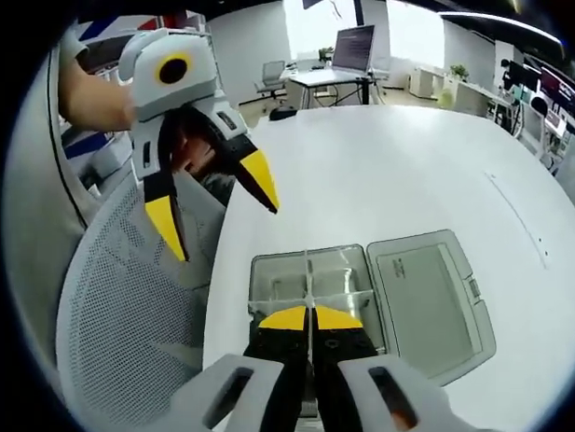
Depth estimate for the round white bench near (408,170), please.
32.3 centimeters.
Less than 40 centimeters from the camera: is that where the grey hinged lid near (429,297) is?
Yes.
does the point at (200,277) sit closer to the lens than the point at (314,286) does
No.
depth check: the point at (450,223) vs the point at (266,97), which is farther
The point at (266,97).
